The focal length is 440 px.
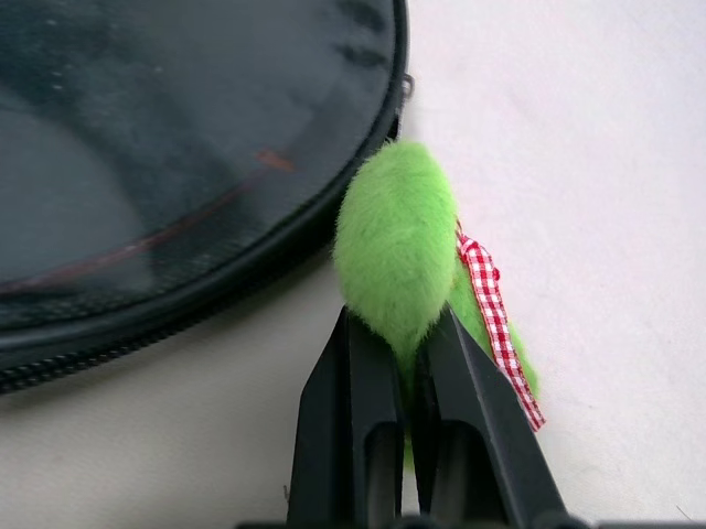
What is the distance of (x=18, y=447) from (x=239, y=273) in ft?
0.18

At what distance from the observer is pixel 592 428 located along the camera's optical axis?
0.14 meters

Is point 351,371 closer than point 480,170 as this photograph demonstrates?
Yes

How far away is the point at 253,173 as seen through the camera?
104 mm

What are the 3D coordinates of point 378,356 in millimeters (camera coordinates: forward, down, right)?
(67, 14, 5)

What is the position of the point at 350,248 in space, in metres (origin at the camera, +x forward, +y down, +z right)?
(0.074, -0.003, 0.000)

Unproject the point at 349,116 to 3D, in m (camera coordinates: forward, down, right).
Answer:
(0.121, -0.042, 0.000)

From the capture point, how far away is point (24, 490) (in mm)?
85

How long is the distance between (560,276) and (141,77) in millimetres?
151

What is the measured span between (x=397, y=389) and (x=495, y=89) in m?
0.16

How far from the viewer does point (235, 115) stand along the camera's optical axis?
10.8 cm

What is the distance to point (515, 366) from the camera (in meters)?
0.11

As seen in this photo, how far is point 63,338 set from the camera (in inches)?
3.31

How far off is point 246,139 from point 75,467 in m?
0.08

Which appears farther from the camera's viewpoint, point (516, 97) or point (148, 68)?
point (516, 97)

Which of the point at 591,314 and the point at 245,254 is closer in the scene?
the point at 245,254

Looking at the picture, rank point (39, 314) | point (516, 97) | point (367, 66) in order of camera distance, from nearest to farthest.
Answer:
point (39, 314) → point (367, 66) → point (516, 97)

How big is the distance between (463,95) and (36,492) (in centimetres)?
17.8

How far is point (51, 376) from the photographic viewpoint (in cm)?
9.0

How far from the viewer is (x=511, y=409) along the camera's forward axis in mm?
63

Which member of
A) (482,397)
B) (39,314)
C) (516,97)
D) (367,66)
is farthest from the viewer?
(516,97)

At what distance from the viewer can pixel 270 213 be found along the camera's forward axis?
0.331 ft

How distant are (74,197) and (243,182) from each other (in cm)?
3.5
